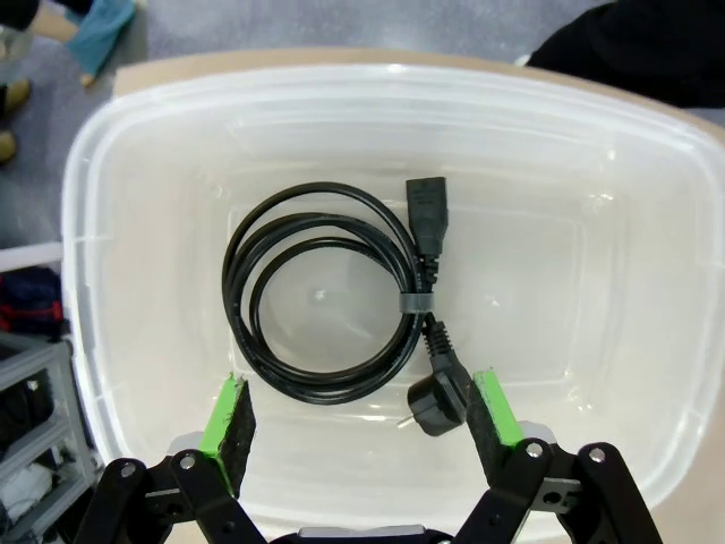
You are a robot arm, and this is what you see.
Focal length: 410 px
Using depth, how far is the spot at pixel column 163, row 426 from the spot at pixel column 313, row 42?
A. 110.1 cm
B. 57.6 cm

A

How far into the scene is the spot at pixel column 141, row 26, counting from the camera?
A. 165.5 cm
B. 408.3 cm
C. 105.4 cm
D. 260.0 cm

C

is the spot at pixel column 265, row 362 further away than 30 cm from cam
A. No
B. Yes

A

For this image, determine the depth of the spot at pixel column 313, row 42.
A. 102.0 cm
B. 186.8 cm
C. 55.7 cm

A

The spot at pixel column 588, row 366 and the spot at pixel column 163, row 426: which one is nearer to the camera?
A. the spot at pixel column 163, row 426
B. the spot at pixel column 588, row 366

A

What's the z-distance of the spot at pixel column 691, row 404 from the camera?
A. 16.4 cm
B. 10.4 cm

A

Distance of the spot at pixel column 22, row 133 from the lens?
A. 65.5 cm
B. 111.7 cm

B

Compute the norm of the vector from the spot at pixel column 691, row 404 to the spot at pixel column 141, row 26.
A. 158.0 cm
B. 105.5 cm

A

